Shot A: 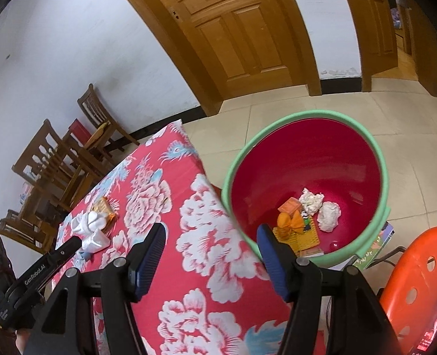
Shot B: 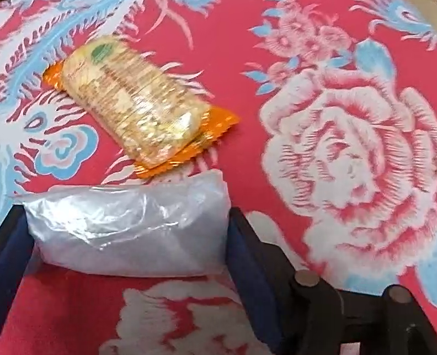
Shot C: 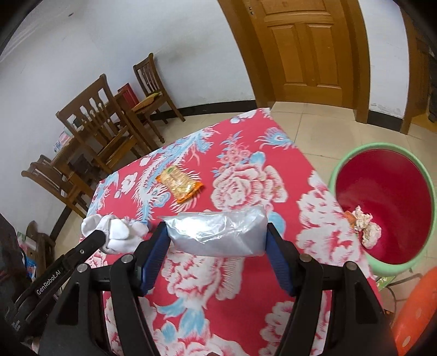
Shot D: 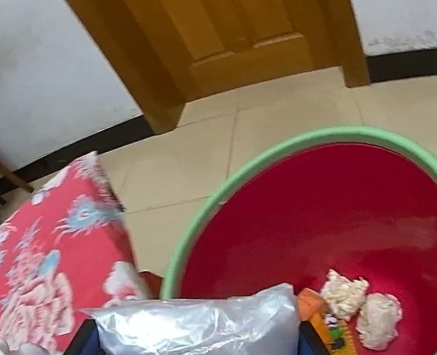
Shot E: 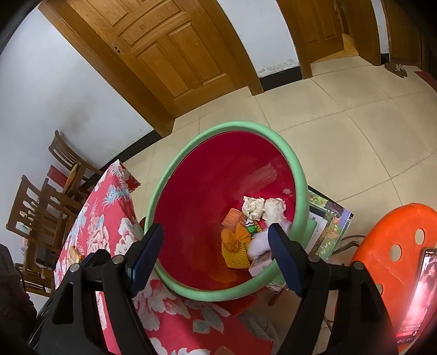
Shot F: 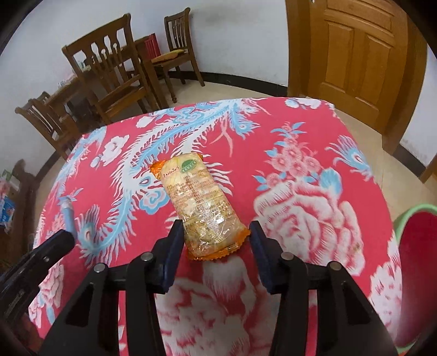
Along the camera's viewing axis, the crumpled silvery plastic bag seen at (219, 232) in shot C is 4.1 inches out.
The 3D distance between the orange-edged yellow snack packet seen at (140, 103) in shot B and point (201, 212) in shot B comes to 2.9 inches.
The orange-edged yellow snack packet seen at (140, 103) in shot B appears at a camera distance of 6.1 inches.
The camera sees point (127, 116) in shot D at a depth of 61.0 inches.
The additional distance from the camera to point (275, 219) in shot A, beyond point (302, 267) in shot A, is 13.4 inches.
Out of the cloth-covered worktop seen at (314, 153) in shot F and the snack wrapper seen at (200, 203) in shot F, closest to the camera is the snack wrapper.
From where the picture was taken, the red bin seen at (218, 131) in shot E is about 10.1 inches away.
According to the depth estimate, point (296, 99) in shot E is 37.5 inches from the camera.
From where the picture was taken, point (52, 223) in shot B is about 4.1 inches away.
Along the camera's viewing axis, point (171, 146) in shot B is 6.0 inches out.
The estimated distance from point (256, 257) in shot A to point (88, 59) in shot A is 78.2 inches.
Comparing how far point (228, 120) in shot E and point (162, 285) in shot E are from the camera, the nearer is point (162, 285) in shot E.
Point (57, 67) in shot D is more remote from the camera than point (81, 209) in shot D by 40.0 inches.
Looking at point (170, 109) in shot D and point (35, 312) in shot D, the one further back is point (170, 109) in shot D.
